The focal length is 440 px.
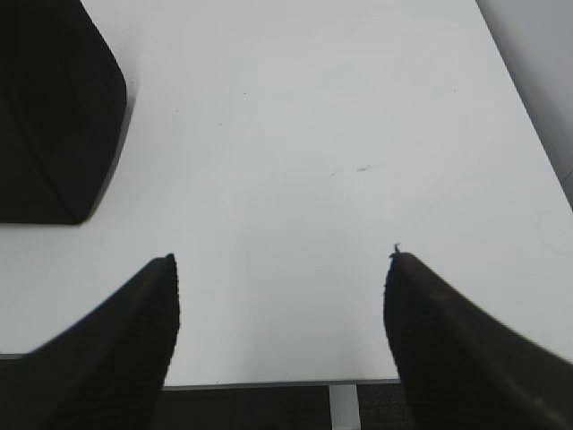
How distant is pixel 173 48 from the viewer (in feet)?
1.600

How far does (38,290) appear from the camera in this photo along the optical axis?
330 mm

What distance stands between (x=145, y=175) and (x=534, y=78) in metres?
0.424

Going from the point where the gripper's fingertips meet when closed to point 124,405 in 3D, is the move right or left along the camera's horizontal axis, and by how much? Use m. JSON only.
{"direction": "left", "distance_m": 0.029}

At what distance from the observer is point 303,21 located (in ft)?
1.714

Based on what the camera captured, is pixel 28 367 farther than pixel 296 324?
No

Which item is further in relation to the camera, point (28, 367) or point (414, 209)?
point (414, 209)

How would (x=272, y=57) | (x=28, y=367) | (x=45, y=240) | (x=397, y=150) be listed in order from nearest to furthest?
1. (x=28, y=367)
2. (x=45, y=240)
3. (x=397, y=150)
4. (x=272, y=57)

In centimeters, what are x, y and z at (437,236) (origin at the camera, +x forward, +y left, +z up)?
(36.7, -12.4, -3.1)

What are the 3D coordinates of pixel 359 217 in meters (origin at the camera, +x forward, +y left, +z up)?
(0.375, -0.061, -0.016)

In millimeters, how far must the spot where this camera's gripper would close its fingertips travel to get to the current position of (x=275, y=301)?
217

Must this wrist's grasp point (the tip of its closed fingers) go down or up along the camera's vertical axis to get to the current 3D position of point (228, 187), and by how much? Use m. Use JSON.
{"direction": "up", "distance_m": 0.035}

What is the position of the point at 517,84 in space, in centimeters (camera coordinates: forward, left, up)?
(50.2, -25.9, 12.9)

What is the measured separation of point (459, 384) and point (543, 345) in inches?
11.69

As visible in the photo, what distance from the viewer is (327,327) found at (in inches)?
12.68

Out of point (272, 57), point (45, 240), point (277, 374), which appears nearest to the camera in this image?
point (277, 374)

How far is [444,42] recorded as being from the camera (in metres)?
0.509

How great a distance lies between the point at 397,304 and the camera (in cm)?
11.0

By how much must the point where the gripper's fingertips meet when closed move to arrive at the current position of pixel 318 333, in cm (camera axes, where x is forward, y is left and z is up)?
(19.8, -2.3, -7.2)

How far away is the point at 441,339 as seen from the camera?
0.085 metres

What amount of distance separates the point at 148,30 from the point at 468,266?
419 mm

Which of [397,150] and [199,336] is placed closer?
[199,336]

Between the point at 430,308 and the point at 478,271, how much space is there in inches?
11.38

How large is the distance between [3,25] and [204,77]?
0.214 meters

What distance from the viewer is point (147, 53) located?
0.482 meters

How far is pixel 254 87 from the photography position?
458 millimetres

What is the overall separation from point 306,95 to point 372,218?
0.156 metres
